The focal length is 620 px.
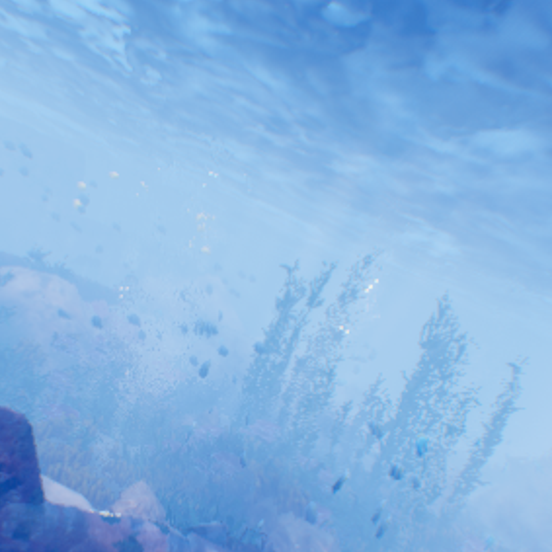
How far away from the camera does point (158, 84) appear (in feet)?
94.2

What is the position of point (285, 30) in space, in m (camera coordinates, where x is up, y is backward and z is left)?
(6.19, -18.17, -0.02)

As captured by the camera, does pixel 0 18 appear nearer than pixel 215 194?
Yes

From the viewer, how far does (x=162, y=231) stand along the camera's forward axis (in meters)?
35.8

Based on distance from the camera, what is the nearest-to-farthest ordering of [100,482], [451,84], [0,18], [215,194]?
[100,482] → [451,84] → [0,18] → [215,194]

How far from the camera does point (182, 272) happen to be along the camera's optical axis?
5389 centimetres

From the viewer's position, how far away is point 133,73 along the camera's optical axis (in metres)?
28.4

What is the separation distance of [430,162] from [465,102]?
640cm

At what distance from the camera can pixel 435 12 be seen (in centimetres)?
1462

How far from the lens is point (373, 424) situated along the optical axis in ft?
51.9

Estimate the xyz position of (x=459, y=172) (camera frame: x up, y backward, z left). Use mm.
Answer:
(3313, -24643, -6162)

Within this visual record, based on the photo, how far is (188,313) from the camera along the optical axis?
45888mm

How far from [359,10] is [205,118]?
16.7 meters

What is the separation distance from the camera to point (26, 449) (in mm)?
7929

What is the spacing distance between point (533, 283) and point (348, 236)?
15648mm

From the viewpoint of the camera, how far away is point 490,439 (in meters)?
23.2

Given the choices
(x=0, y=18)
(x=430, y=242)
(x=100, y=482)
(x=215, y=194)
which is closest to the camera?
(x=100, y=482)

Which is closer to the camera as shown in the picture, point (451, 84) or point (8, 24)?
point (451, 84)

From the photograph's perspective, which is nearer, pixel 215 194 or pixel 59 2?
pixel 59 2

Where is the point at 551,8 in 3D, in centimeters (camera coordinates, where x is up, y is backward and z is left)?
(445, -1311, -461)

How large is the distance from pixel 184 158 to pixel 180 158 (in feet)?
2.67

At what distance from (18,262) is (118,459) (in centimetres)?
1509

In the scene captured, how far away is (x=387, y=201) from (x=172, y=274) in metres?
23.8
